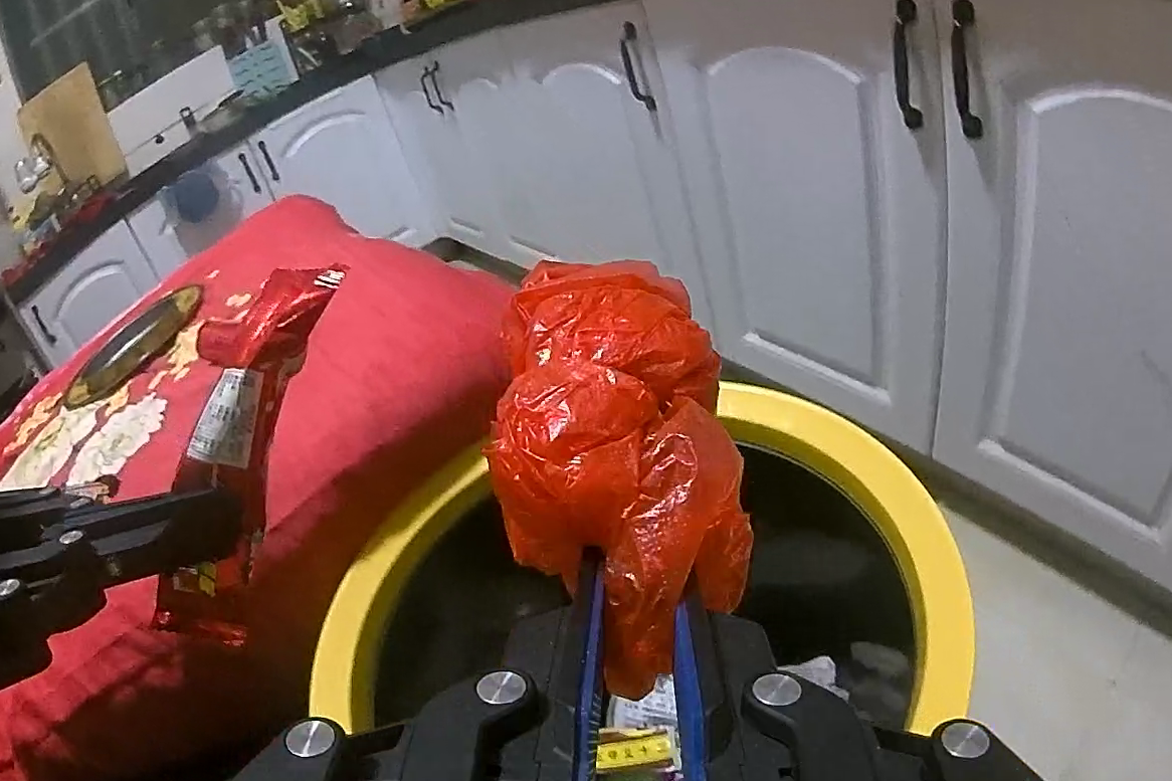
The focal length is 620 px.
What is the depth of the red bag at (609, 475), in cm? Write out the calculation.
True size ≈ 4.9 cm
Opposite edges: (499, 501), (736, 447)
Size in the image = √((736 − 499)² + (501 − 447)²) = 243 px
Distance = focal length × true size / size in the image = 620 × 4.9 / 243 = 12.5 cm
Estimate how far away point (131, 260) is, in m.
1.22
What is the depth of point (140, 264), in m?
1.24
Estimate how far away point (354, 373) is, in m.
0.30
